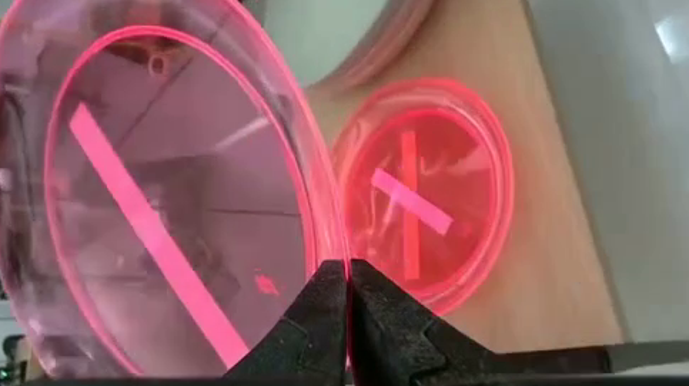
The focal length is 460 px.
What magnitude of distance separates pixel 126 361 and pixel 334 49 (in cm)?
25.3

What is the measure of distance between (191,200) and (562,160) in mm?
185

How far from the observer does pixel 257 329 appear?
0.146 metres

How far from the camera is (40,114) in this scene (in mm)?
170

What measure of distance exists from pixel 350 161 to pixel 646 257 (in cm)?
21.9

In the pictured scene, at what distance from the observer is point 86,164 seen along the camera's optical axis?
0.171m

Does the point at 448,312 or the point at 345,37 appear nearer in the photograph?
the point at 448,312

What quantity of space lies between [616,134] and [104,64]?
1.161ft

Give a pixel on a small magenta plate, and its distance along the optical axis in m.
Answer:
(159, 167), 0.161 m

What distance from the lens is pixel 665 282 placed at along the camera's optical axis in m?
0.326

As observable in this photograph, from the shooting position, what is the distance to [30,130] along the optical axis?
172mm

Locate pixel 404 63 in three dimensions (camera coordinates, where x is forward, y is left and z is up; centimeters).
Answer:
(33.4, -4.2, 9.2)

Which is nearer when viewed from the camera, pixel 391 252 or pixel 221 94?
pixel 221 94

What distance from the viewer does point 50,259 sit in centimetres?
17.6

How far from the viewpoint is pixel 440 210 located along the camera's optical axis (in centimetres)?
29.5

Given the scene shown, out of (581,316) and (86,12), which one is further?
(581,316)

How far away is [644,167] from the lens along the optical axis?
0.346 metres

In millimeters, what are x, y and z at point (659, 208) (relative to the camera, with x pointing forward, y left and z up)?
(335, -218, -11)
